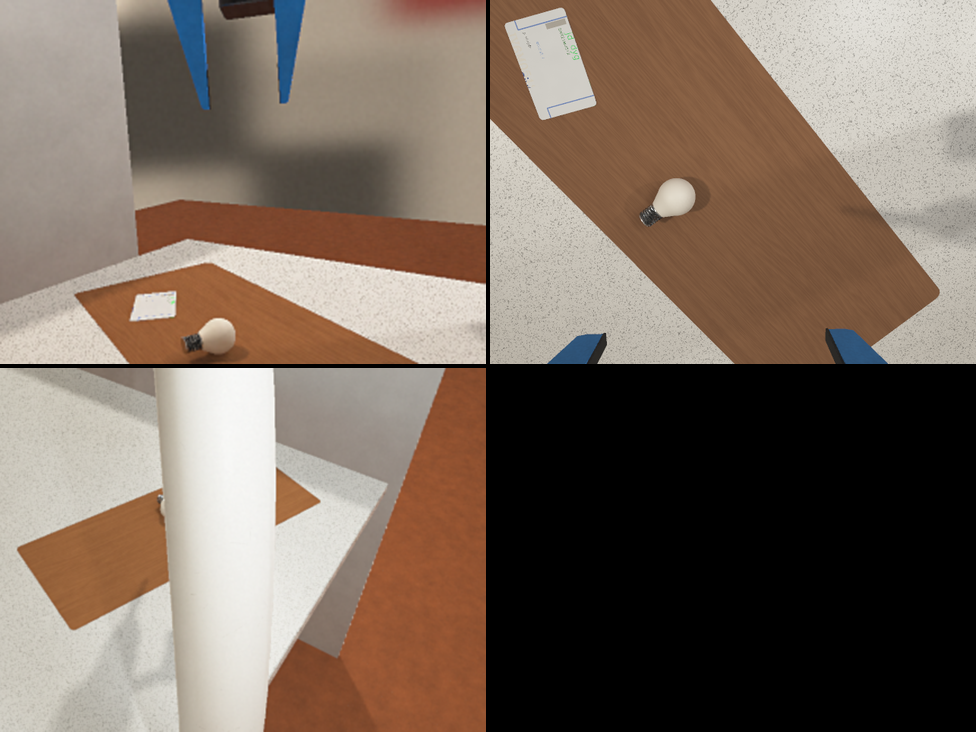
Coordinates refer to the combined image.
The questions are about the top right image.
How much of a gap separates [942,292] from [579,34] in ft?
1.45

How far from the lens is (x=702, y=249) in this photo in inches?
14.42

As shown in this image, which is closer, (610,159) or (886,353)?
(610,159)

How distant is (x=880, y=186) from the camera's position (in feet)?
1.18

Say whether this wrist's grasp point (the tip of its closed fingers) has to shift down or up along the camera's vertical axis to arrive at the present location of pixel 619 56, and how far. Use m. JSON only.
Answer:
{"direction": "up", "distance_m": 0.159}

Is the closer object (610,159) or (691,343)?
(610,159)

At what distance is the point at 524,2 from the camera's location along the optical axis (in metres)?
0.31

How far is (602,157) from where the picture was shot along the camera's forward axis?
0.34 metres

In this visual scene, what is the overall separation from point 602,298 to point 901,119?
0.35 metres

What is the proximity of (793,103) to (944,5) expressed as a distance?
6.28 inches

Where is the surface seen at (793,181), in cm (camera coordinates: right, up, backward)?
(6.0, 0.0, -35.6)

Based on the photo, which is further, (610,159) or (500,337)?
(500,337)

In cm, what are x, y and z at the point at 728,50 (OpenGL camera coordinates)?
(-0.4, 11.9, -32.8)

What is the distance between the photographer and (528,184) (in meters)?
0.35

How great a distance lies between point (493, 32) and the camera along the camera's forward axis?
0.32m

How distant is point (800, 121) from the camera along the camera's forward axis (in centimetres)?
34.4

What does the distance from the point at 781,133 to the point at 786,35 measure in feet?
0.29

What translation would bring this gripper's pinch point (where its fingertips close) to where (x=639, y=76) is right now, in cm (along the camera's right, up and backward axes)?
(-8.0, 14.3, -21.7)

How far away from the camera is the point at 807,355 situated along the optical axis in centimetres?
39.7

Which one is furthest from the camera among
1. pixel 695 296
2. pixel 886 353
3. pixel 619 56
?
pixel 886 353

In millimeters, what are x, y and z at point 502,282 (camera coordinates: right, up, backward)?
(-231, -101, -365)

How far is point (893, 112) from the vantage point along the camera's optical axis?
0.35 meters

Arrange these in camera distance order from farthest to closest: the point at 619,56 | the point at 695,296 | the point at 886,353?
the point at 886,353, the point at 695,296, the point at 619,56

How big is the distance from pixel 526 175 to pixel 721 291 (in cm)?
22.1

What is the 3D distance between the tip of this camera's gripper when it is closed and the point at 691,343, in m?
0.30

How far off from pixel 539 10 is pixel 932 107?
1.204 feet

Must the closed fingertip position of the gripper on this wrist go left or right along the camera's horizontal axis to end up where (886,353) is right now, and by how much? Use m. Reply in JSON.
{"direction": "right", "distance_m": 0.174}
